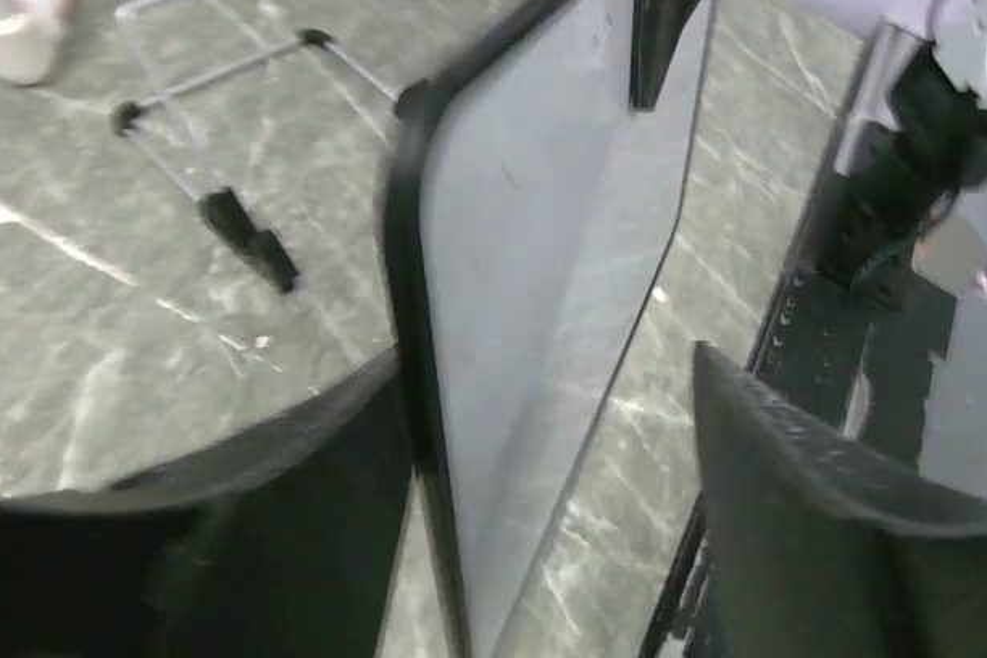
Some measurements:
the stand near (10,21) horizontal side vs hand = left
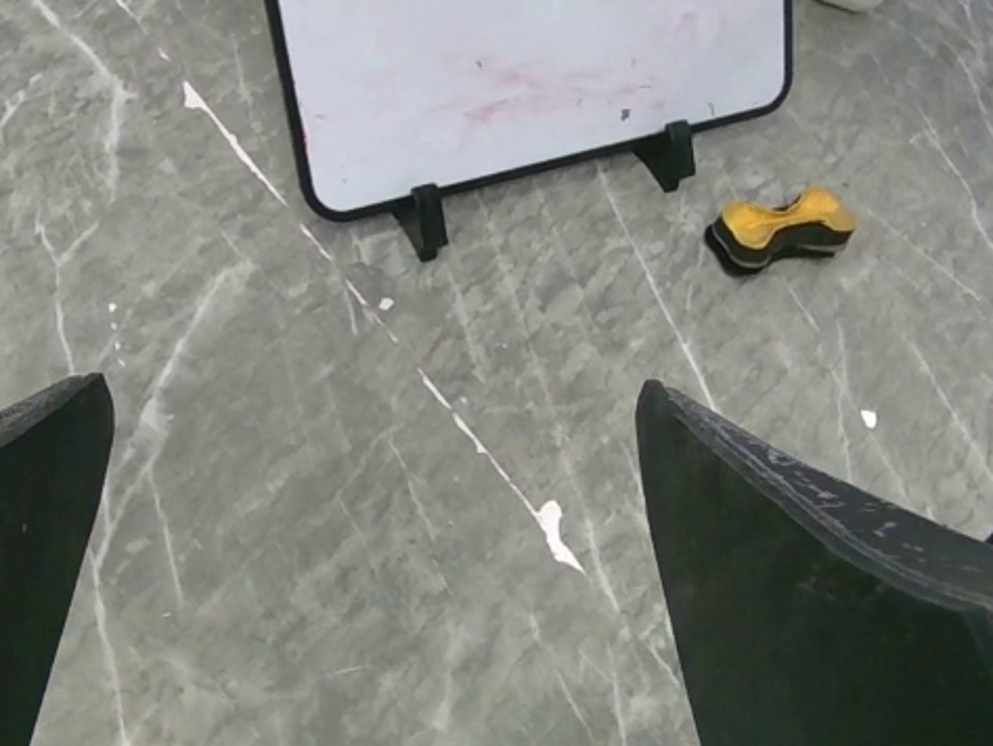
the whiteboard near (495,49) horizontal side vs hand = right
